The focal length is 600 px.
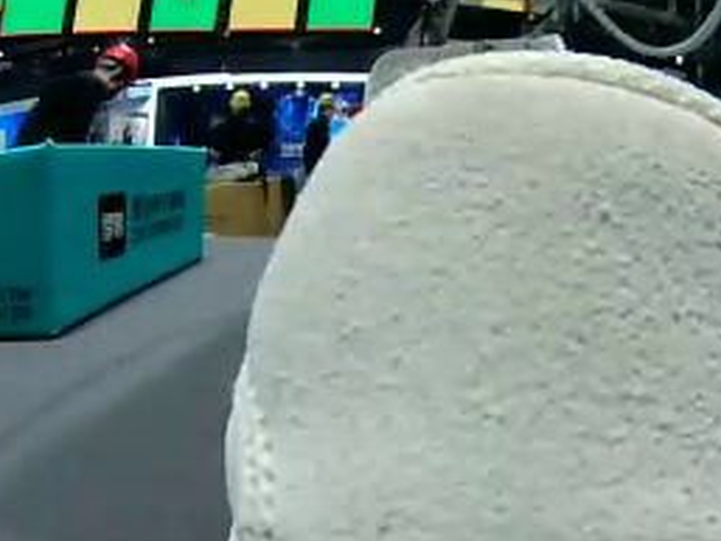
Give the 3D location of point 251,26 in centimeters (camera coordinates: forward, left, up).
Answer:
(514.7, 108.6, 228.3)

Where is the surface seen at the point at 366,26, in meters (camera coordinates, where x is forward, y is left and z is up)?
(5.181, 0.047, 2.263)

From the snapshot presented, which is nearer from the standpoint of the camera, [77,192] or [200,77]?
[77,192]

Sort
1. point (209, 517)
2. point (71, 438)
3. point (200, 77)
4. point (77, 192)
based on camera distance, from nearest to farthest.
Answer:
point (209, 517) < point (71, 438) < point (77, 192) < point (200, 77)

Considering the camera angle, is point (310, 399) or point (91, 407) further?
point (91, 407)

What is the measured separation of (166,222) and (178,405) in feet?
1.224

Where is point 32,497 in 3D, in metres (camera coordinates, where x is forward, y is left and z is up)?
(0.195, 0.133, -0.077)

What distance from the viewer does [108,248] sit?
0.490 metres

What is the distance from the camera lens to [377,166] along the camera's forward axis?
60 millimetres

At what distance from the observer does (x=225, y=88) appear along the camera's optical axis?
5101 mm

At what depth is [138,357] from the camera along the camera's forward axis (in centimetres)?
36.6

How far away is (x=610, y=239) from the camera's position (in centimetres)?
5.2

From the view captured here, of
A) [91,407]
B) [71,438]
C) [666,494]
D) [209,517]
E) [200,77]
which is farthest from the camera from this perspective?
[200,77]

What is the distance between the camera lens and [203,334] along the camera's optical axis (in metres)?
0.414

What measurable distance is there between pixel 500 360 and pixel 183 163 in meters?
0.657

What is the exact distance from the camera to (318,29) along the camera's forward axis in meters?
5.187

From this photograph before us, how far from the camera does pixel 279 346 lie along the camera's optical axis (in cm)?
5.8

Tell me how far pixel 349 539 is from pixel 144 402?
0.269 meters

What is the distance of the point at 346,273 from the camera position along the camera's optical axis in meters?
0.057

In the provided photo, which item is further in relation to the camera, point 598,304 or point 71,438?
point 71,438

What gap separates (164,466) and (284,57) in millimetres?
5434

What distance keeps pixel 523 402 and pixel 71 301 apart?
1.472ft

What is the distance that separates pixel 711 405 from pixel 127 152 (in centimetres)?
54.3
